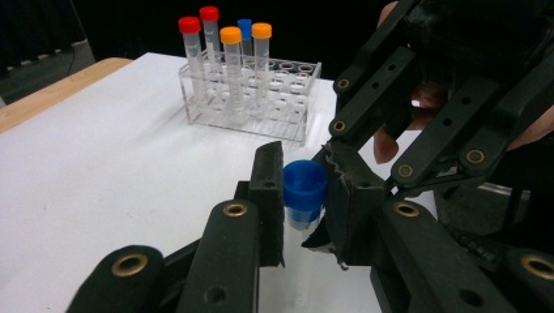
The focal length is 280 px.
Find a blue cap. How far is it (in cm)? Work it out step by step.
Location: (305, 185)
Edges: (305, 161), (305, 222)
Apparent span = 222 - 161 = 61 px
Actual span: about 2.2 cm
Distance from the camera = focal length * actual span / apparent span = 280 * 2.2 / 61 = 10.1 cm
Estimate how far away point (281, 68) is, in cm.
35.0
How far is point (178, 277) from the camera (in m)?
0.06
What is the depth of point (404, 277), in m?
0.06
